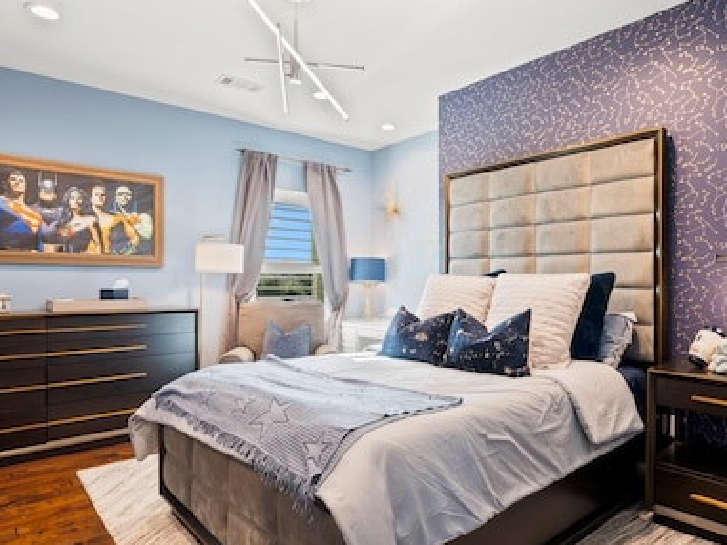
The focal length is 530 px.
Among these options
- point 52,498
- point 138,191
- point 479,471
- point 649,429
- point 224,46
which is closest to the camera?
point 479,471

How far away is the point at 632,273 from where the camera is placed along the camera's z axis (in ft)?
9.39

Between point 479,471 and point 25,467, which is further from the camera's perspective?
point 25,467

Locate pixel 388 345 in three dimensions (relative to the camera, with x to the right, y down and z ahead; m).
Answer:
(0.15, 0.42, 3.00)

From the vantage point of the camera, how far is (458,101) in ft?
13.4

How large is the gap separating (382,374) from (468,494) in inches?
35.1

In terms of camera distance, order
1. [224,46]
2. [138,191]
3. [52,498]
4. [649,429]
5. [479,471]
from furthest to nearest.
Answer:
1. [138,191]
2. [224,46]
3. [52,498]
4. [649,429]
5. [479,471]

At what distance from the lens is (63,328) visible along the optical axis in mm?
3709

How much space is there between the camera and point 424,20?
9.96 ft

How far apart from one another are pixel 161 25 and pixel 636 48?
9.17ft

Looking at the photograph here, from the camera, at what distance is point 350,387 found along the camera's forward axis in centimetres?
219

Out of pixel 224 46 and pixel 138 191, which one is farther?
pixel 138 191

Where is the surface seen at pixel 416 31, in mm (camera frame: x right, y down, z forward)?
(333, -1446, 3177)

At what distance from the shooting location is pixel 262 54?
11.9 ft

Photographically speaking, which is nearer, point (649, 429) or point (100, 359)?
point (649, 429)

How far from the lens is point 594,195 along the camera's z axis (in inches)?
120

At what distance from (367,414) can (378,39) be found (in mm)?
2469

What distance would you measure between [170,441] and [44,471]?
1300 millimetres

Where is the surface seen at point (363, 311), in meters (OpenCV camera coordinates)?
(0.02, 0.42, 5.66)

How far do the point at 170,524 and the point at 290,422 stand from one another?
1.22 metres

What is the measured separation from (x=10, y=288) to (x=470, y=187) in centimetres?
333

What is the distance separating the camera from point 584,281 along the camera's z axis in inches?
108

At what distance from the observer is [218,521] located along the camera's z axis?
2162mm
